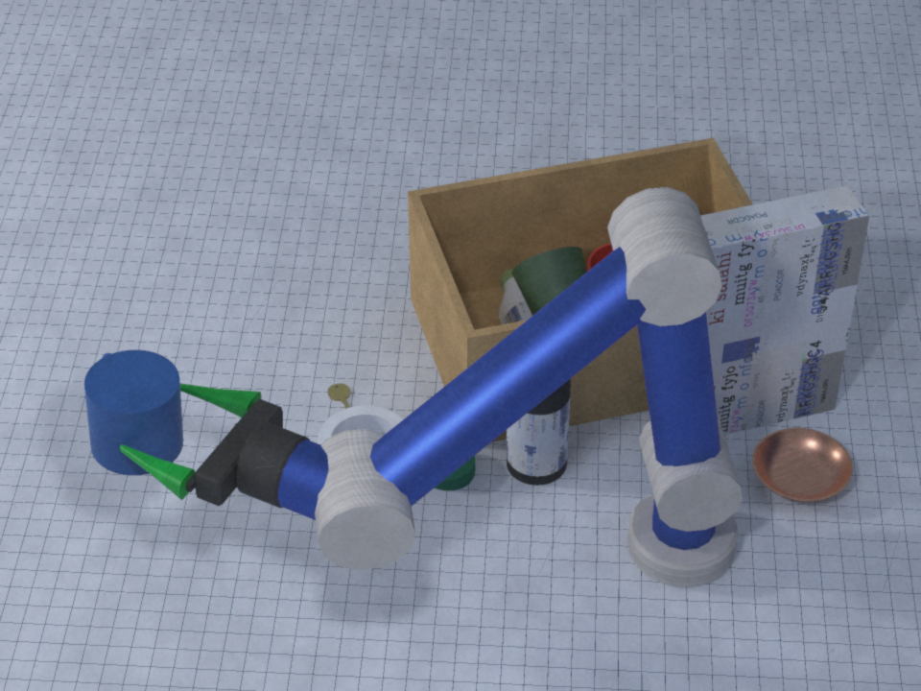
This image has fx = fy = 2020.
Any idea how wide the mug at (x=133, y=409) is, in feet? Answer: 0.3 feet
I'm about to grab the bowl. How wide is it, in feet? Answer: 0.4 feet
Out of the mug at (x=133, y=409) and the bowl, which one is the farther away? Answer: the bowl
